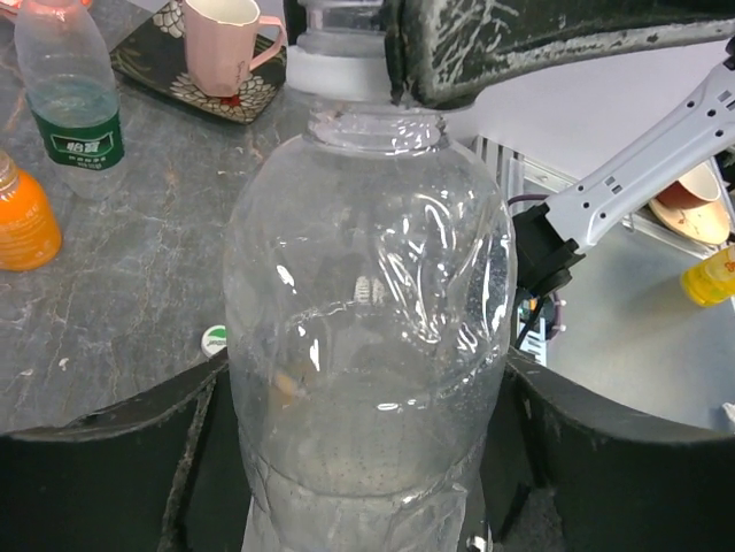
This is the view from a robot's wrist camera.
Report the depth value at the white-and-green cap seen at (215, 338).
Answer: ~43 centimeters
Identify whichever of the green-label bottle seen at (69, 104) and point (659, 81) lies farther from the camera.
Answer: point (659, 81)
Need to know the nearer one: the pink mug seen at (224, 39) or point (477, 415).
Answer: point (477, 415)
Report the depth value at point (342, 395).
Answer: ~9 centimeters
